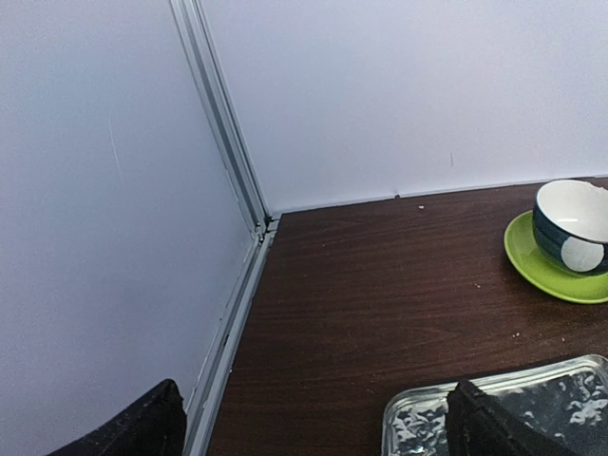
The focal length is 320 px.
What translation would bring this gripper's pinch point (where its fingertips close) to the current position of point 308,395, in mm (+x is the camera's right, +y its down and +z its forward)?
(-4, 73, 141)

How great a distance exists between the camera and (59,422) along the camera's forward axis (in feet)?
0.442

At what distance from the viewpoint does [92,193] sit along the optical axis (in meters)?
0.208

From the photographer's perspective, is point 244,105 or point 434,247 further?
point 244,105

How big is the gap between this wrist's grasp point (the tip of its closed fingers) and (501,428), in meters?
0.057

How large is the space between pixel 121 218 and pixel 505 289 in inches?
14.07

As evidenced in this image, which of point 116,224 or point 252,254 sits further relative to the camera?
point 252,254

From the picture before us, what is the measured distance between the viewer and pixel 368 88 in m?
0.399

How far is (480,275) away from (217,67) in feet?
1.403

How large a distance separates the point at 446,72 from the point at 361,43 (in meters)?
0.121

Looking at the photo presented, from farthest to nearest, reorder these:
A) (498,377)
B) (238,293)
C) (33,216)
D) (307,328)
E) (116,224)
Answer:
(238,293)
(307,328)
(116,224)
(498,377)
(33,216)

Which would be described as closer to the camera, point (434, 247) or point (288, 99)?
point (434, 247)

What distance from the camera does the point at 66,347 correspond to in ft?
0.528

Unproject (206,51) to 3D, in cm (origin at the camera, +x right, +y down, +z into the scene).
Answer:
(-14.6, -25.7, 37.6)

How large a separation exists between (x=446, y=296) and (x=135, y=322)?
28.2 cm

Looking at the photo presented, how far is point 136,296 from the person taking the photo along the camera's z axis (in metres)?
0.242

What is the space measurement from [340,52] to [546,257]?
1.142ft

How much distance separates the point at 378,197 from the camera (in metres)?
0.486

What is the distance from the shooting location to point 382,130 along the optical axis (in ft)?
1.407

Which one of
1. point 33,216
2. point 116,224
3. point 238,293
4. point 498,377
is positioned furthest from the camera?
point 238,293

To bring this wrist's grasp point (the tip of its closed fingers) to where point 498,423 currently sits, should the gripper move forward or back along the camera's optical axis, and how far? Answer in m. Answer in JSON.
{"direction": "back", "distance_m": 0.031}

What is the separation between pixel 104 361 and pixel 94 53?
25.7 centimetres

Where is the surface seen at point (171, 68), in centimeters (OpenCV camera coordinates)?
(-17.2, -20.7, 32.9)

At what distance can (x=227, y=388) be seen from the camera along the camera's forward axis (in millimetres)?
254

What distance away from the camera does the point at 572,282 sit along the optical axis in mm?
237

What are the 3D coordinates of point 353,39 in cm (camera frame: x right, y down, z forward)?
(5.5, -26.1, 36.4)

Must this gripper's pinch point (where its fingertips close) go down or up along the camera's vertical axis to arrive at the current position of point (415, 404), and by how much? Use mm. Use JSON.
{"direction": "down", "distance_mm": 67}
